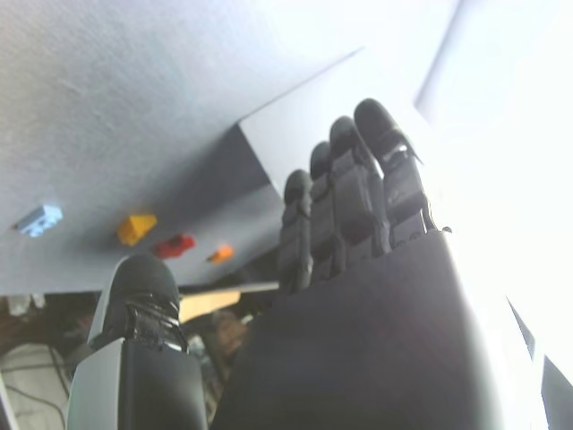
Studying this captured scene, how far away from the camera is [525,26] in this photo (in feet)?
0.88

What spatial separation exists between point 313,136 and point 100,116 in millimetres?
159

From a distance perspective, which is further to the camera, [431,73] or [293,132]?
[431,73]

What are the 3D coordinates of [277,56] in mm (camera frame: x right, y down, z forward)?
(-23, -135, 231)

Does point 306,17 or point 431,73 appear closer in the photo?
point 306,17

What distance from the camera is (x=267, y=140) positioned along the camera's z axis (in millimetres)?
267

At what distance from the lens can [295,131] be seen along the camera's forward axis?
0.869 feet

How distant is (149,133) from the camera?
23.4cm

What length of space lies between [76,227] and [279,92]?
0.24 m

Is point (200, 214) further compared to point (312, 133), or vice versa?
point (200, 214)

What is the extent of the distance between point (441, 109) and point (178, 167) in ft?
1.20

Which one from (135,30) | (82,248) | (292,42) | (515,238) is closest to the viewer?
(135,30)

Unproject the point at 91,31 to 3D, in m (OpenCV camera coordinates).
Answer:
(-0.112, -0.103, 0.150)

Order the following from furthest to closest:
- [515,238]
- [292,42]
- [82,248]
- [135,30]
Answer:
[515,238]
[82,248]
[292,42]
[135,30]

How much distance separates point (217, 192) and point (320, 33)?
0.734 feet

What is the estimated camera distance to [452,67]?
36.3 cm

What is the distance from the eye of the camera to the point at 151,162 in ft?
0.88

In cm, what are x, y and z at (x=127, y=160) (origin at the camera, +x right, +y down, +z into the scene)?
(-15.2, -5.8, 25.0)

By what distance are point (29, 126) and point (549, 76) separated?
17.08 inches

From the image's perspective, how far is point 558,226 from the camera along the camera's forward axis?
0.39m

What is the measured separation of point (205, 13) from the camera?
0.568 feet

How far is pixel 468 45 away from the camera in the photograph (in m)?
0.33

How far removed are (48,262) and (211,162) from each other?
0.22 m
